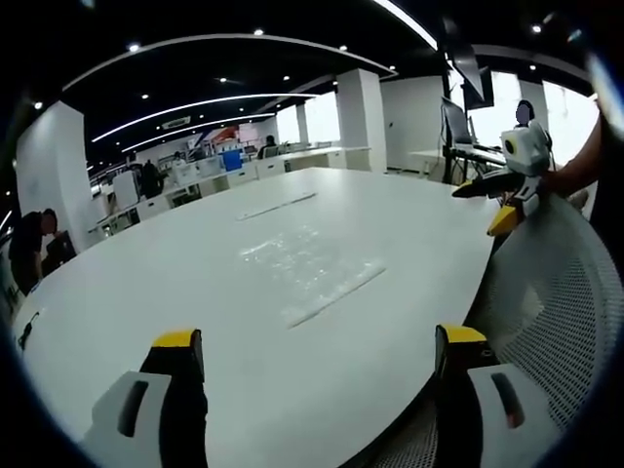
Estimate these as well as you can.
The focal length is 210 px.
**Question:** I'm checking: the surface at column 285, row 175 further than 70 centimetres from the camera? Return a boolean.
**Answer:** true

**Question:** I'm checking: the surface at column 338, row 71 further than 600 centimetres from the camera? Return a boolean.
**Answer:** false

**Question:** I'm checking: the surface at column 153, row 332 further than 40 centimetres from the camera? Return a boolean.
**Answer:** false

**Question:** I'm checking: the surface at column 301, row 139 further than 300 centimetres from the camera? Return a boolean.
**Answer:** true

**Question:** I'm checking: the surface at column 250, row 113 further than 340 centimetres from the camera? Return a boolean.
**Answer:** true

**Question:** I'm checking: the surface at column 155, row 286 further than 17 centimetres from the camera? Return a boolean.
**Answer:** true

